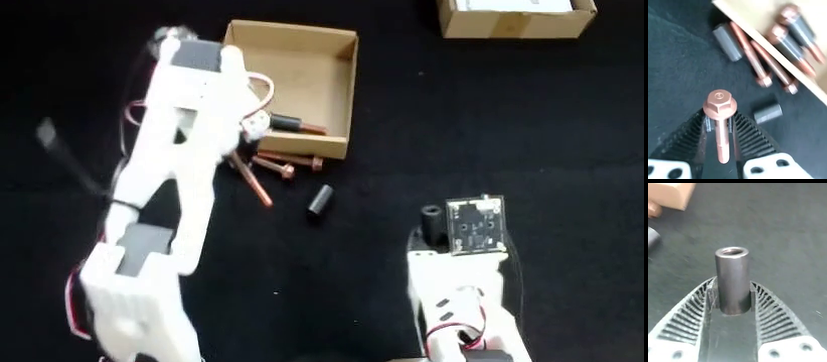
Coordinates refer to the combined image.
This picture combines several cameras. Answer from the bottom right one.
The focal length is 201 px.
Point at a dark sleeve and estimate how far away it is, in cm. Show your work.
Pixel: (732, 277)
Endpoints: (731, 247), (734, 315)
Size in the image = √((734 - 731)² + (315 - 247)²) = 68 px
True size ≈ 3.9 cm
Depth = focal length · true size / size in the image = 201 · 3.9 / 68 = 11.5 cm
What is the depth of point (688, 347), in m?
0.076
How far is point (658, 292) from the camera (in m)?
0.210
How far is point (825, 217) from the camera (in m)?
0.267
